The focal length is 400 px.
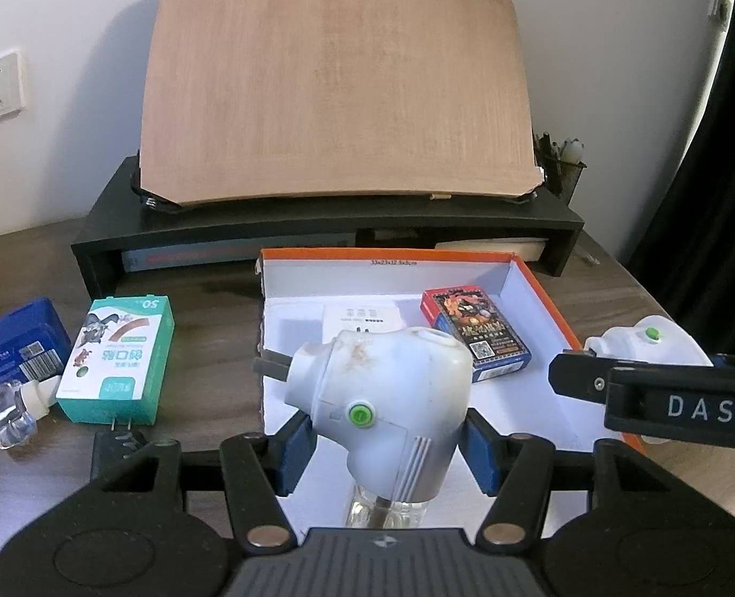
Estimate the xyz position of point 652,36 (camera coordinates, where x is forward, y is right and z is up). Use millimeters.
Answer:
(450, 482, 472)

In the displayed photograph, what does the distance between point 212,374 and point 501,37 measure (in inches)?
17.57

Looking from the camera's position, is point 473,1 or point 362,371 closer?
point 362,371

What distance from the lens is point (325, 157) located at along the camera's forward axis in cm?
32.0

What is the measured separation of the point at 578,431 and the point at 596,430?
0.064 ft

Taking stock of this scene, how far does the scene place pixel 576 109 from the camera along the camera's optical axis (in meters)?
0.53

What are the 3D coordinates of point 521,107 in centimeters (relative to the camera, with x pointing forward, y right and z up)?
(37.9, 16.4, 21.1)

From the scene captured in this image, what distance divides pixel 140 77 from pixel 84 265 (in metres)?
0.25

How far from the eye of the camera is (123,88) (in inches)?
14.08

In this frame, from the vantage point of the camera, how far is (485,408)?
0.893 ft

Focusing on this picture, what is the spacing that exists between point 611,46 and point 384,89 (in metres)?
0.45

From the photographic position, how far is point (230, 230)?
11.45 inches

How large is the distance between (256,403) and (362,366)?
0.16 metres

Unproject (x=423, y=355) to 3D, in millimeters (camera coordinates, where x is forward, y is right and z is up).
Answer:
(124, 17, -18)

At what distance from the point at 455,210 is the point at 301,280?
0.483 ft

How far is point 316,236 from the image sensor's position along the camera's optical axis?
37.1 centimetres

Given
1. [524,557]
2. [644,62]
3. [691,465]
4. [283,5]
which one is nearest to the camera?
[524,557]

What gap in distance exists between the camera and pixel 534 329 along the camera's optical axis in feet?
1.05

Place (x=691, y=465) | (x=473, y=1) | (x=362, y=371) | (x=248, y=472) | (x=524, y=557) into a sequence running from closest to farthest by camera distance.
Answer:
(x=524, y=557)
(x=248, y=472)
(x=362, y=371)
(x=691, y=465)
(x=473, y=1)

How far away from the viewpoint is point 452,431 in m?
0.12

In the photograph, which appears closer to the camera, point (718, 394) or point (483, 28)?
point (718, 394)

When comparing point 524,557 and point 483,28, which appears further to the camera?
point 483,28

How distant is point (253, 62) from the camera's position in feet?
0.99
